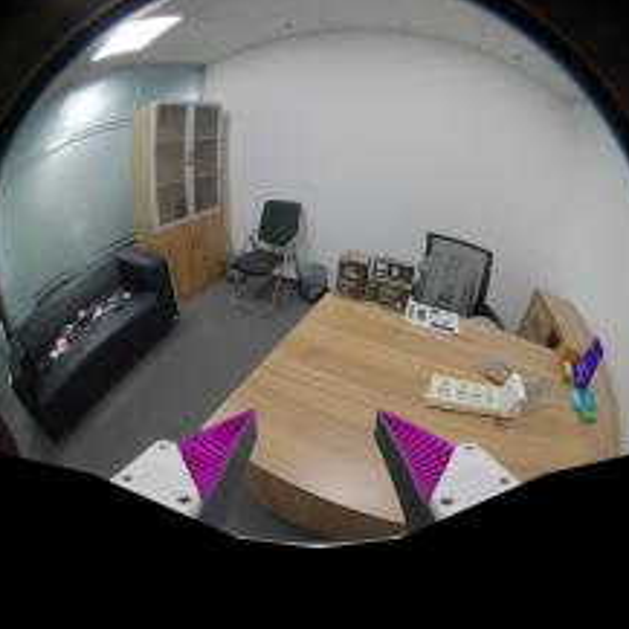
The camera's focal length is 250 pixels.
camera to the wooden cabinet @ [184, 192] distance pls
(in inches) Approx. 66 inches.
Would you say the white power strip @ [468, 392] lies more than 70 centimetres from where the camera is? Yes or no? No.
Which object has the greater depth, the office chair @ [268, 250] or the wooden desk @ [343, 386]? The office chair.
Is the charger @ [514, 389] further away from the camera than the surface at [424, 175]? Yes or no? No.
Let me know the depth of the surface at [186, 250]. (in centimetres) Approx. 195 centimetres.
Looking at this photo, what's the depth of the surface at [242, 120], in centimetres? Approx. 170 centimetres.
